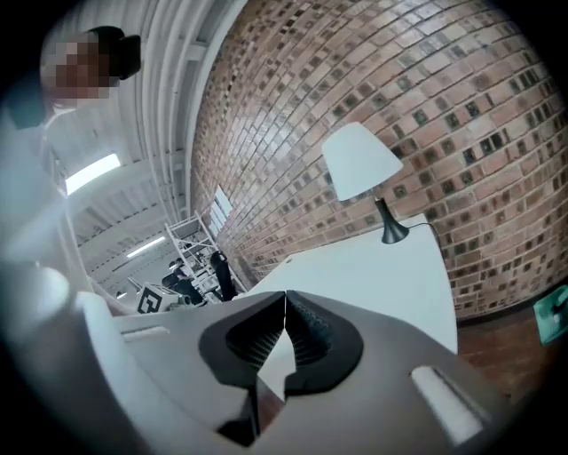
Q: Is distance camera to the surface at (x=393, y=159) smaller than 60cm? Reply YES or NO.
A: YES
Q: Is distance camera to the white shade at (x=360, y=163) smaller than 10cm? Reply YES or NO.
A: NO
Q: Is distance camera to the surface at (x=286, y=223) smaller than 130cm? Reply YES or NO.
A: YES
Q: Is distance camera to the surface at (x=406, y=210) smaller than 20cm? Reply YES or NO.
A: NO
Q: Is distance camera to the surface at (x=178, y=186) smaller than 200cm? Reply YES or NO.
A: NO
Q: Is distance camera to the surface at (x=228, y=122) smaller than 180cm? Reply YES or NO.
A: YES
